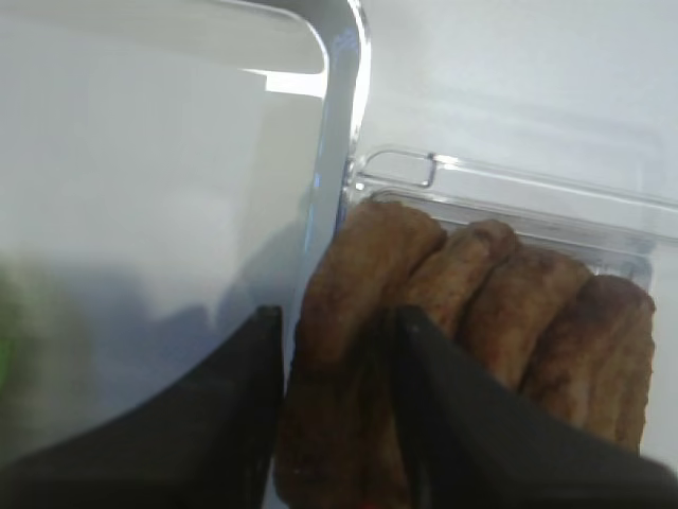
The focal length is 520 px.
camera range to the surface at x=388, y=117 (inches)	7.4
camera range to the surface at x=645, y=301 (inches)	6.3
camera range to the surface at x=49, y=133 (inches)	6.9
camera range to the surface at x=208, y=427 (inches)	2.6
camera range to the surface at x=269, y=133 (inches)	7.2
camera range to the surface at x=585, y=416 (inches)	5.3
